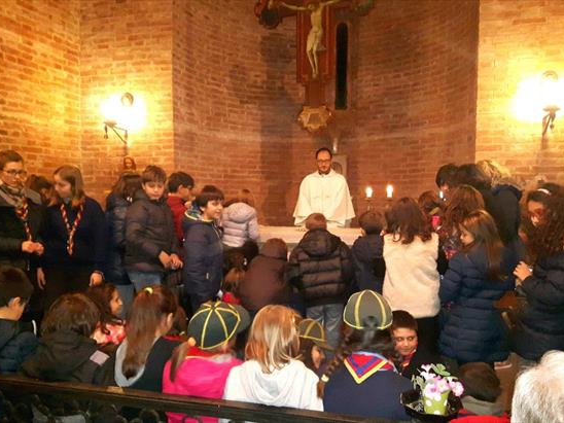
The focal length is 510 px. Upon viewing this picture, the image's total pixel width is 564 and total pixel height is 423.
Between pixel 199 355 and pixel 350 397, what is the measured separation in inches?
32.1

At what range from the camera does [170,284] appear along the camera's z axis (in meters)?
4.99

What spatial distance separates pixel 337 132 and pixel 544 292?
23.8ft

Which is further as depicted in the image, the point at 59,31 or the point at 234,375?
the point at 59,31

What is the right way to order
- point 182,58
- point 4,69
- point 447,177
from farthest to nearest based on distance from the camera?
point 182,58 > point 4,69 > point 447,177

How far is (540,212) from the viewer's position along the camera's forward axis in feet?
11.0

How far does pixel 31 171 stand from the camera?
7.51 metres

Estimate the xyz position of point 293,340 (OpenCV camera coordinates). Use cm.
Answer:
(6, 63, 252)

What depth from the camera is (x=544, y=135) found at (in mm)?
6801

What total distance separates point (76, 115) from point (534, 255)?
740 centimetres

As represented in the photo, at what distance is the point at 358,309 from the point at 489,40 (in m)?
5.77

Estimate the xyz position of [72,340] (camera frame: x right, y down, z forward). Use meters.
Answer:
(-1.10, 0.67, 2.69)

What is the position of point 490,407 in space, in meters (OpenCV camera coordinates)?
(1.03, 0.96, 2.53)

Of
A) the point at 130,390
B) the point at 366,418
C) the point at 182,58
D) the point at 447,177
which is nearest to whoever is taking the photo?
the point at 366,418

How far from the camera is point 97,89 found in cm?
837

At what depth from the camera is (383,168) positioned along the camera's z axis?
998 cm

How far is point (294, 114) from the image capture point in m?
10.6

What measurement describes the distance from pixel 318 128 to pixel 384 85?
2.29 metres

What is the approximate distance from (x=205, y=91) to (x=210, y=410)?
297 inches

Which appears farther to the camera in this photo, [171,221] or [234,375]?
[171,221]

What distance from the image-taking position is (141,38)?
321 inches

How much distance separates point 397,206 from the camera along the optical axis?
12.3 ft

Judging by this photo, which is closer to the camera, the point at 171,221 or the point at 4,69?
the point at 171,221
